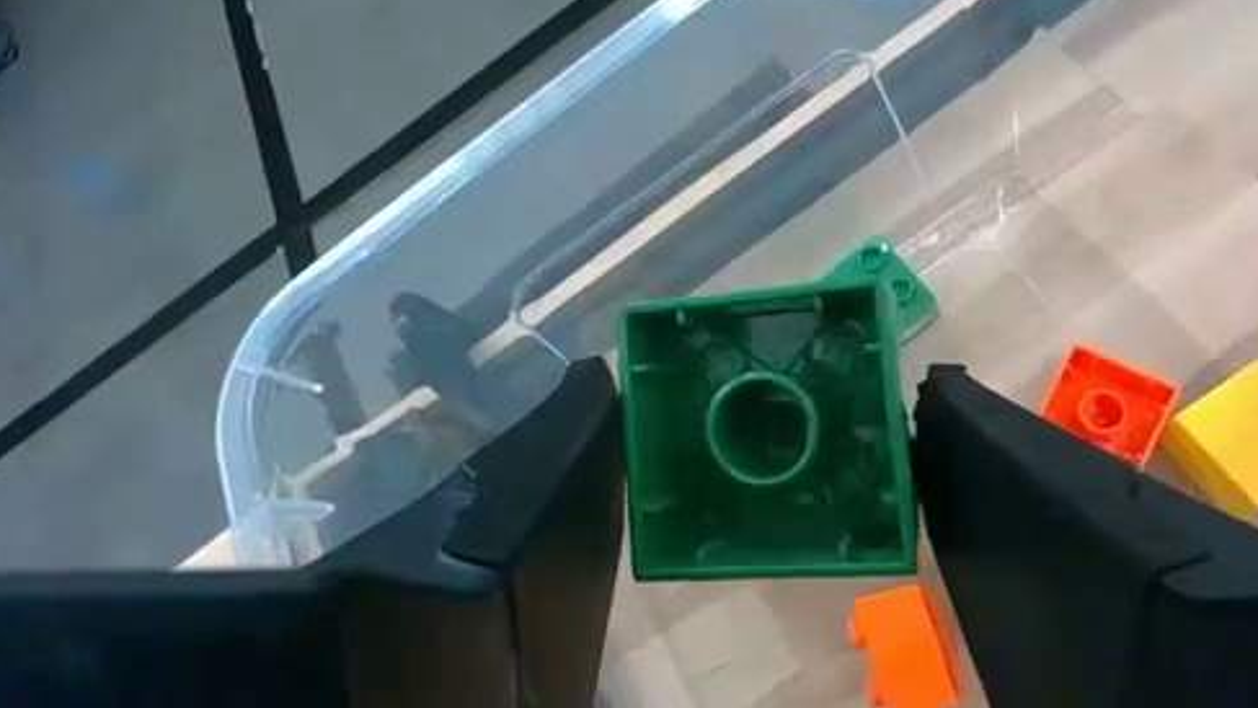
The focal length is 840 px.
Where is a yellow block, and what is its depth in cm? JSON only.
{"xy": [1251, 430], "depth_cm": 22.5}
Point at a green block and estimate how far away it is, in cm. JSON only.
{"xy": [765, 435], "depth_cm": 9.9}
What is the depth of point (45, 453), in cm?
167.5
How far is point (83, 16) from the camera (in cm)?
232.3
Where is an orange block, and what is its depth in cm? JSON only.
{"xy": [1106, 404], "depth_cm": 24.8}
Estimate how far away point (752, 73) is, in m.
0.235
